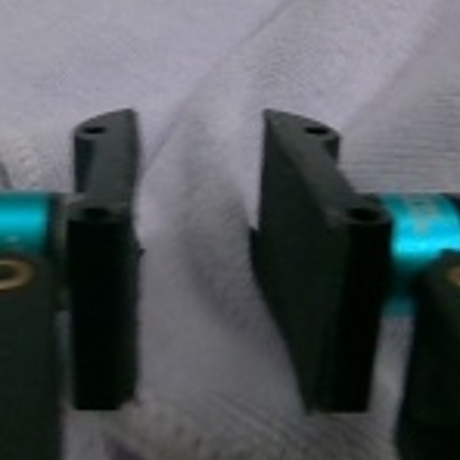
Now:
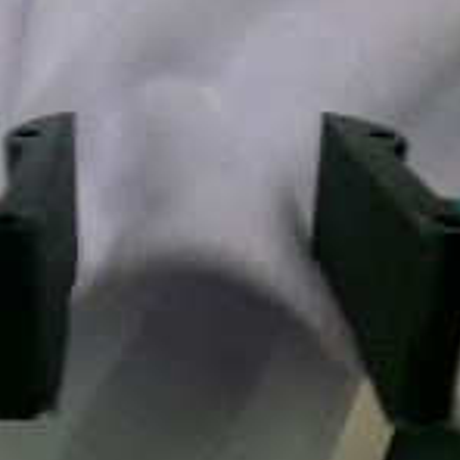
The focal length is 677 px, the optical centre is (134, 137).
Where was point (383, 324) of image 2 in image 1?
on the gripper
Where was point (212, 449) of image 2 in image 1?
out of view
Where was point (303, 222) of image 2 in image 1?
moved
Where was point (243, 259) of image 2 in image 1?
moved
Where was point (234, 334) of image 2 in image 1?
out of view
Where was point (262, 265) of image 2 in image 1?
moved
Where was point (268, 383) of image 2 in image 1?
out of view
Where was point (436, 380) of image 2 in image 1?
on the gripper
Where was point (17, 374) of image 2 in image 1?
on the gripper
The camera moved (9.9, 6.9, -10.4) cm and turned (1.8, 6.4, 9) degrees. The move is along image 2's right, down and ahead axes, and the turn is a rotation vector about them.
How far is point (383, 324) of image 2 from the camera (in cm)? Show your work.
Same point in image 1: it moves with the camera, so can't triangulate
Depth ≈ 8.4 cm
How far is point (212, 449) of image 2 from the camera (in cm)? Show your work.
Same point in image 1: out of view, so can't triangulate
Depth ≈ 18.4 cm
